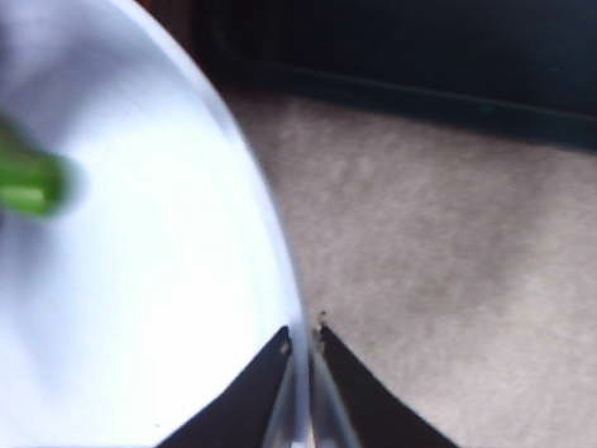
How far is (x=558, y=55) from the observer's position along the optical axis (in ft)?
0.600

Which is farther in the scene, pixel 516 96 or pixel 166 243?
pixel 516 96

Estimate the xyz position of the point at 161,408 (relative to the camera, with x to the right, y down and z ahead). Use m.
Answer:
(-0.041, 0.055, 0.170)

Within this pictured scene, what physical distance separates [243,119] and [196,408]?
12.4 centimetres

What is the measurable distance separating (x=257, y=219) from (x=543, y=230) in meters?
0.104

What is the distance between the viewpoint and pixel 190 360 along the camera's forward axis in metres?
0.164

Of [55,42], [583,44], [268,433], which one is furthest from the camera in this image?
[583,44]

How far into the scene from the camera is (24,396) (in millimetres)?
191

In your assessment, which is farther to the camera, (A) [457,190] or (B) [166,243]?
(A) [457,190]

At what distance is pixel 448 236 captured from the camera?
0.205m

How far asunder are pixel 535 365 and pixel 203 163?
0.133 meters

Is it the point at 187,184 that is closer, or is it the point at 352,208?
the point at 187,184

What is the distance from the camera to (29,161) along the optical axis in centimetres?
14.6

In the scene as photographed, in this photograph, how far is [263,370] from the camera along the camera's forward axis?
10.5cm

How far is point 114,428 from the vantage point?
17.9cm

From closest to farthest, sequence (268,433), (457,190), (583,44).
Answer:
(268,433) < (583,44) < (457,190)

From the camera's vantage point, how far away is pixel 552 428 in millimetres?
194

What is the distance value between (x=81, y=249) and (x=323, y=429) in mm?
104

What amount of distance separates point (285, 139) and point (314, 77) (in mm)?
28

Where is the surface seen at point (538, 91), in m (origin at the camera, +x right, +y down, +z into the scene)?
(0.078, -0.043, 0.186)

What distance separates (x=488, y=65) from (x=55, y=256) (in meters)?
0.155

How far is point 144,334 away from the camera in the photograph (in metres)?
0.171

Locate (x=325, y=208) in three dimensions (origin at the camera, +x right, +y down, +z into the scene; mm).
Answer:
(11, -6, 226)
